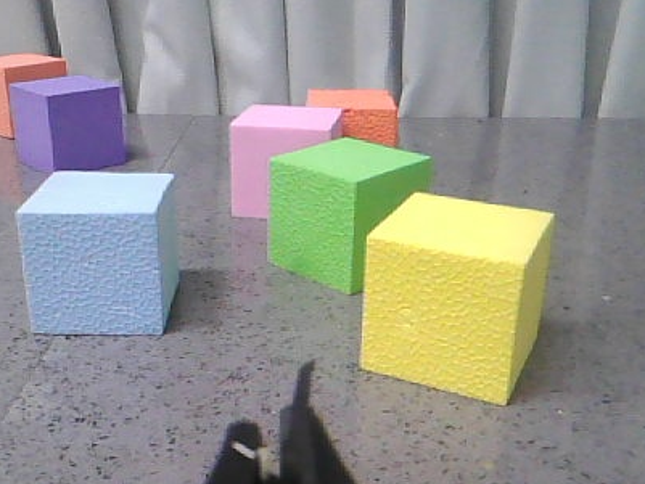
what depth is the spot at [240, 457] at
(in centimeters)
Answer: 9.8
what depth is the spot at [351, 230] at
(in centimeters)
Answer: 38.4
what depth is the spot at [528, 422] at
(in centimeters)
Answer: 29.9
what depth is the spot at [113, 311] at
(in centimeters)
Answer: 34.7
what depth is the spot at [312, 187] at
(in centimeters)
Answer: 39.4
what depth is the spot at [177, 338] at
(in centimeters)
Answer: 35.0
